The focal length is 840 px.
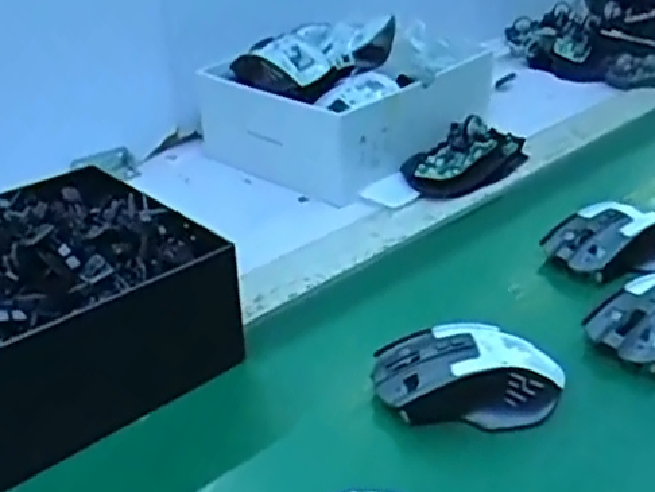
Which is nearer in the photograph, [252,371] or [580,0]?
[252,371]

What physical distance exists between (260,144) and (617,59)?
1.582 ft

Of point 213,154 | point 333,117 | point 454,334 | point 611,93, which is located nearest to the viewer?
point 454,334

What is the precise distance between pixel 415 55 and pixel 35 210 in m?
0.465

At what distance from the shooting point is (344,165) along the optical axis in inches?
29.14

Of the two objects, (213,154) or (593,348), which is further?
(213,154)

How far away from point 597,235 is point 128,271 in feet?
1.118

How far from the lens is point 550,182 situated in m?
0.821

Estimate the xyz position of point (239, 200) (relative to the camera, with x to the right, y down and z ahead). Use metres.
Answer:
(-0.082, -0.043, 0.785)

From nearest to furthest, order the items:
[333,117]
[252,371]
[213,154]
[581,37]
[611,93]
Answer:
[252,371] < [333,117] < [213,154] < [611,93] < [581,37]

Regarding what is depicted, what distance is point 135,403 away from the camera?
50.7 cm

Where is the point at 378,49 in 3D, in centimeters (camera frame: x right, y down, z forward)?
(4.8, -18.8, 79.8)

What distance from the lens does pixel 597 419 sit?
1.689 feet

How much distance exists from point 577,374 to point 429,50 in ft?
1.516

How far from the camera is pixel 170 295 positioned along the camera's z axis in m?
0.507

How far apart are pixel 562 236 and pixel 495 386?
7.94 inches

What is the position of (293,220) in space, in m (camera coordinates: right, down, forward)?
(-0.030, -0.023, 0.745)

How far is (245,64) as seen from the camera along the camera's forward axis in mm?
824

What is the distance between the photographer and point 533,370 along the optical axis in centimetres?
49.7

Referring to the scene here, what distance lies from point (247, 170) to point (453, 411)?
0.396m

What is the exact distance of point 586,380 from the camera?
515 mm

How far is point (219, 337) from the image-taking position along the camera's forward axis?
21.11 inches

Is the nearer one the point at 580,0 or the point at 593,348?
the point at 593,348
